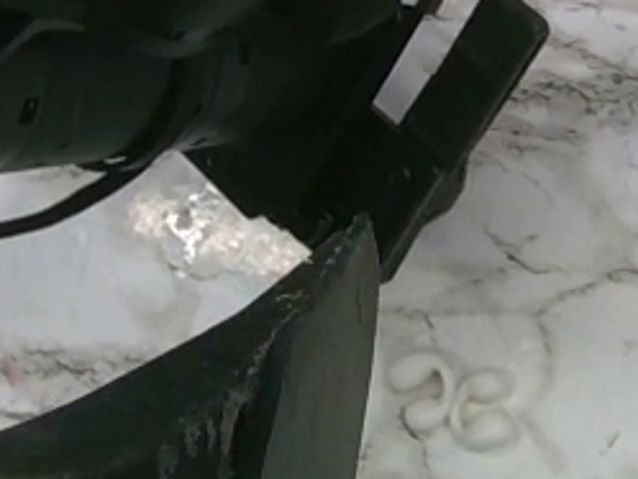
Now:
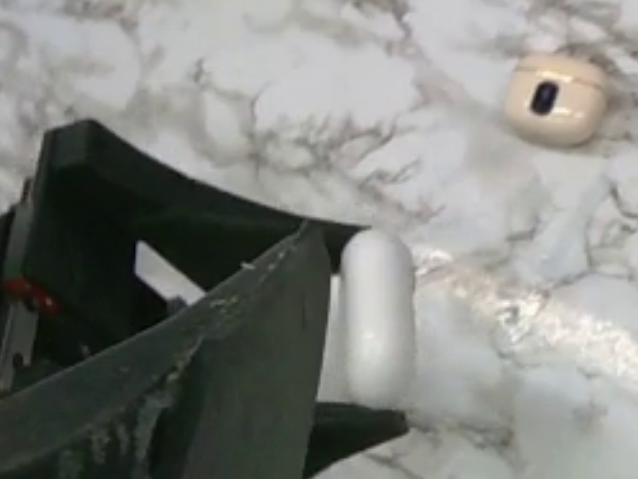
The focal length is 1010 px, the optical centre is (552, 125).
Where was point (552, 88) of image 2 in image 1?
out of view
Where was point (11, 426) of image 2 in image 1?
on the gripper
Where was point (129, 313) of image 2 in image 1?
moved
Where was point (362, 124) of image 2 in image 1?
out of view
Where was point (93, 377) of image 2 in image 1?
on the gripper
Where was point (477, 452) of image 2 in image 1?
hidden
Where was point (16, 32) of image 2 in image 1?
out of view
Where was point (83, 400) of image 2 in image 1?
on the gripper
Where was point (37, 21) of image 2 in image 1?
out of view
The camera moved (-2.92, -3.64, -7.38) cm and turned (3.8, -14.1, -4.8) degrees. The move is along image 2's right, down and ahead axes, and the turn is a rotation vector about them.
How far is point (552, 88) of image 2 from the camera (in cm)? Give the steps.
Match in image 1: out of view, so can't triangulate
Depth by eye ~ 50.6 cm
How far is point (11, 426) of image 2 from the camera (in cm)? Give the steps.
Match in image 1: it moves with the camera, so can't triangulate
Depth by eye ~ 8.2 cm
